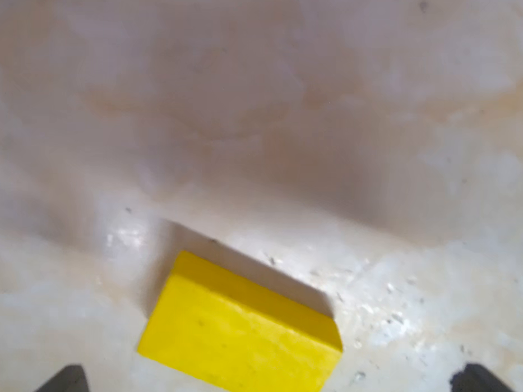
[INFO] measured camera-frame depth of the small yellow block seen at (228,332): 118 millimeters
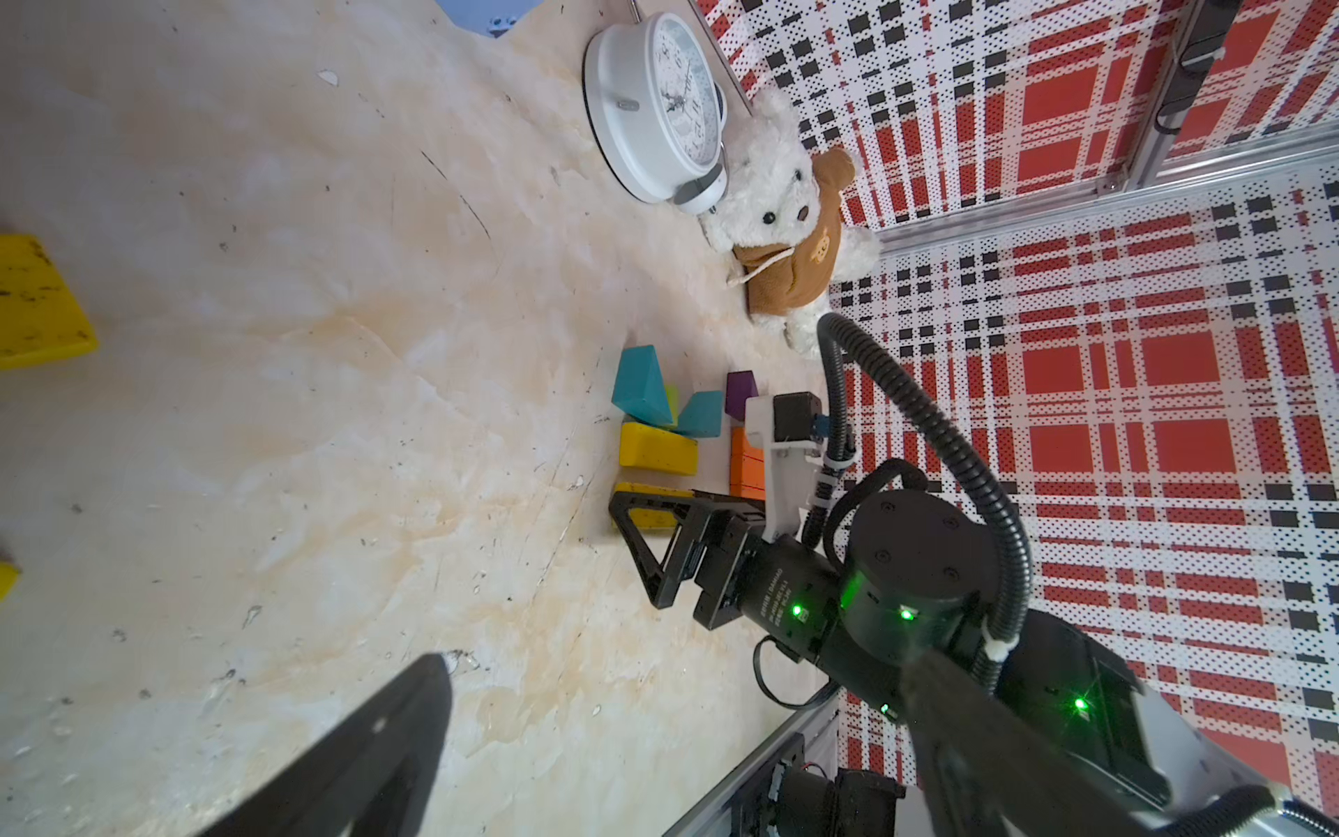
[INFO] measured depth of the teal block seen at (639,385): 333 millimeters
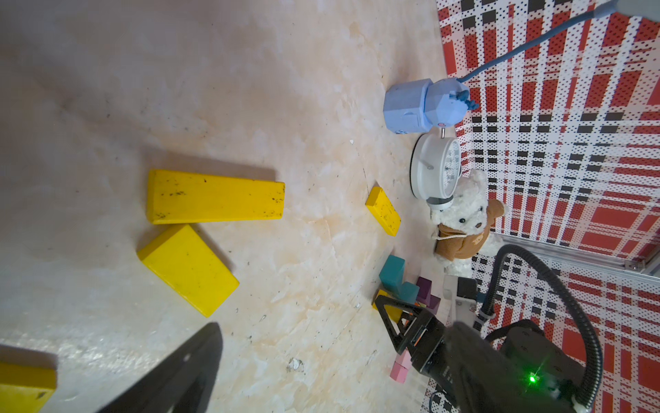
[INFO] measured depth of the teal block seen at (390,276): 374 millimeters
